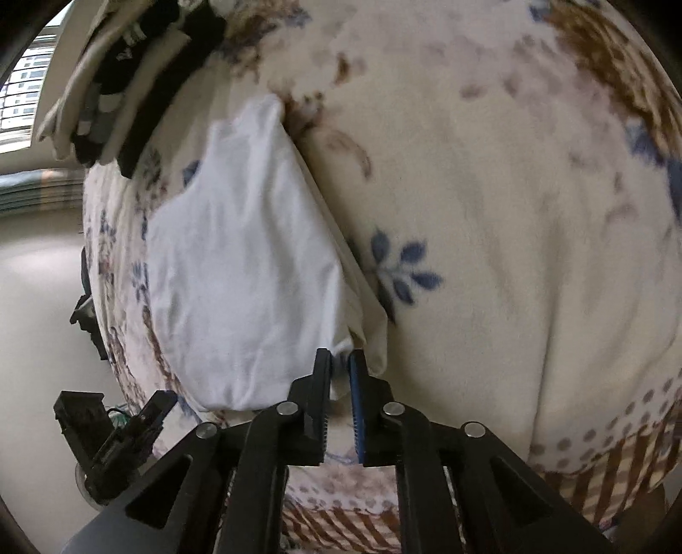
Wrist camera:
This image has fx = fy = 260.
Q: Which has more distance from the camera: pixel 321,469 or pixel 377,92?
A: The more distant is pixel 321,469.
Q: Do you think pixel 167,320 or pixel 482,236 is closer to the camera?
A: Pixel 482,236.
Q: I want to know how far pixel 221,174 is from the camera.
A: Its depth is about 168mm.
